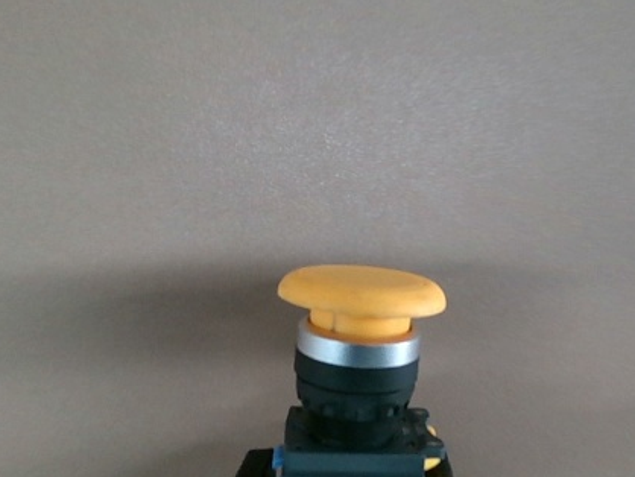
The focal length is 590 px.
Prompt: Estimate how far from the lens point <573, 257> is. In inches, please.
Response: Roughly 6.9 in from the viewpoint.

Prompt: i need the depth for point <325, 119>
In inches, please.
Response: 6.9 in from the camera.

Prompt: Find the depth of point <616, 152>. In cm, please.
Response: 17.5 cm from the camera.

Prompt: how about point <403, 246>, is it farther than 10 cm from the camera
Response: yes

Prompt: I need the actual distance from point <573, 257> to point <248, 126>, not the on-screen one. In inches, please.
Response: The distance is about 4.2 in.

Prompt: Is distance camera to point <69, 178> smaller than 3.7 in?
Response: no

